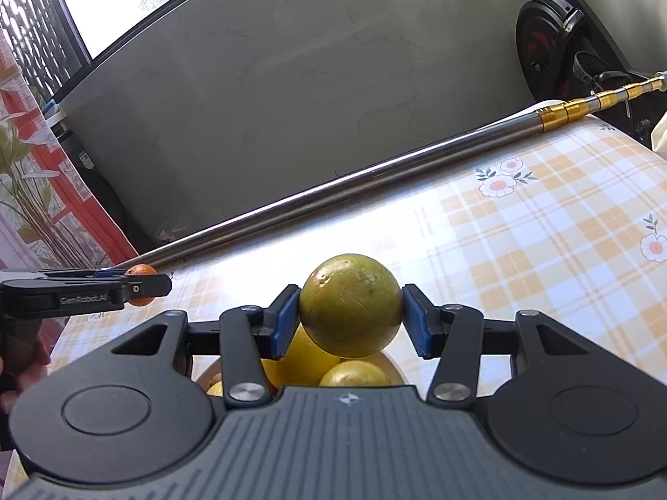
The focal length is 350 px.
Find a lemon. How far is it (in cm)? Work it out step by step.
Pixel: (350, 299)
Edge pixels: (306, 281), (396, 331)
Span in the image = sqrt((396 - 306)^2 + (331 - 281)^2) = 103 px
Actual span: about 3.8 cm
Distance from the camera = focal length * actual span / span in the image = 350 * 3.8 / 103 = 12.9 cm
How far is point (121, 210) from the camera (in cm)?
148.0
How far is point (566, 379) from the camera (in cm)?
5.3
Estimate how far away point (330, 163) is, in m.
1.519
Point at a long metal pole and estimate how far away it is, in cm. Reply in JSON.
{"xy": [485, 138], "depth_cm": 39.4}
